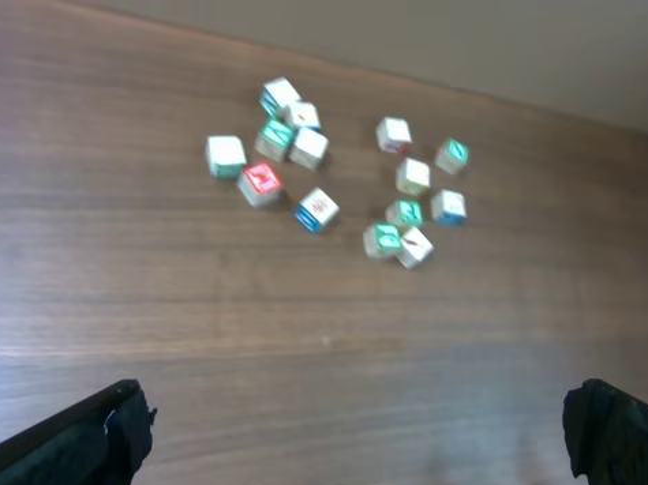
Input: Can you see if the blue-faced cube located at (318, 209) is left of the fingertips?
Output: yes
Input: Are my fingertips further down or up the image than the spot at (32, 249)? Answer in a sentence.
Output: In the image, the fingertips appear further down.
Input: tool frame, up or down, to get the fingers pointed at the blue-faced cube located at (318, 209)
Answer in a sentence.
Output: For pointing at the blue-faced cube located at (318, 209), the required vertical shift in the end effector's frame is down.
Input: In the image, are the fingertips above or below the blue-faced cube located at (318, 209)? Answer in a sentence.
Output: In the image, the fingertips are below the blue-faced cube located at (318, 209).
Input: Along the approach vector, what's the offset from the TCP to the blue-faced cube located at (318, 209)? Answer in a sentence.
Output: Along the gripper's pointing direction, the blue-faced cube located at (318, 209) lies ahead of the fingertips by 362 millimetres.
